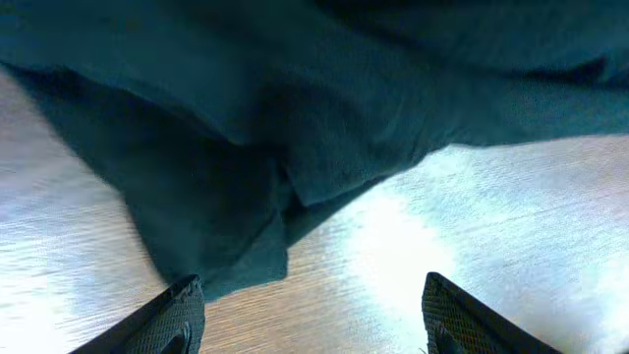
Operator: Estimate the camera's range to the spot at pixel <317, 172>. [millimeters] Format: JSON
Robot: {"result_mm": 145}
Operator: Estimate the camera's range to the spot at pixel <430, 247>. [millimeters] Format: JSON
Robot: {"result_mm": 198}
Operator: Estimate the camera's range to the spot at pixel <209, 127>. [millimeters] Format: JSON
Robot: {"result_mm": 132}
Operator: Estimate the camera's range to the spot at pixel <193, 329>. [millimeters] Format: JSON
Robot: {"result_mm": 88}
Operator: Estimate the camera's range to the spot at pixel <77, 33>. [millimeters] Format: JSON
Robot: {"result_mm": 104}
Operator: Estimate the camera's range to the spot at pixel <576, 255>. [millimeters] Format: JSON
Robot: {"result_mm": 252}
